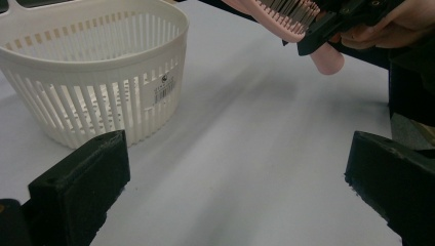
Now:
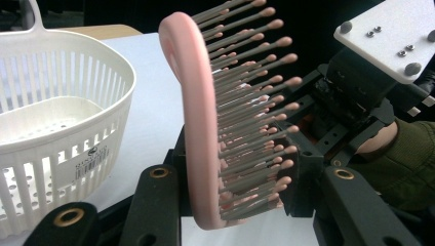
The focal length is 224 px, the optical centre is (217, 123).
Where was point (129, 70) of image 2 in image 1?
[181, 15]
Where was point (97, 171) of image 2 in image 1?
[168, 101]
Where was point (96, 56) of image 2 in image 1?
[152, 12]
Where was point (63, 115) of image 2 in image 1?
hidden
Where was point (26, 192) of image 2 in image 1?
[125, 106]
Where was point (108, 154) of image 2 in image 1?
[174, 86]
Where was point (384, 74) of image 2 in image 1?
out of view
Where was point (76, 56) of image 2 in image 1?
[136, 16]
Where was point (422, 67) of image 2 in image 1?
out of view
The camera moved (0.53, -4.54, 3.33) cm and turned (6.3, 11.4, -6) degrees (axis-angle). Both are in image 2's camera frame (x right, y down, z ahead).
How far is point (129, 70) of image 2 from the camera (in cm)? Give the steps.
Match in image 1: (181, 15)
Lens distortion: small
Without the rotation = (181, 15) rotated by (-6.3, -11.4, 6) degrees = (147, 34)
Disparity in y = 34 - 70 = -36 px
Pixels from centre = 34 - 123 = -89 px
Depth = (focal length * move down - pixels from centre * move ahead) / disparity = (224 * (-4.54) - (-89) * 3.33) / (-36) = (-1016.96 - (-296.37)) / (-36) = -720.59 / (-36) = 20.0 cm
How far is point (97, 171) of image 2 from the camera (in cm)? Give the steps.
Match in image 1: (168, 101)
Lens distortion: small
Without the rotation = (168, 101) rotated by (-6.3, -11.4, 6) degrees = (120, 117)
Disparity in y = 117 - 171 = -54 px
Pixels from centre = 117 - 123 = -6 px
Depth = (focal length * move down - pixels from centre * move ahead) / disparity = (224 * (-4.54) - (-6) * 3.33) / (-54) = (-1016.96 - (-19.98)) / (-54) = -996.98 / (-54) = 18.5 cm
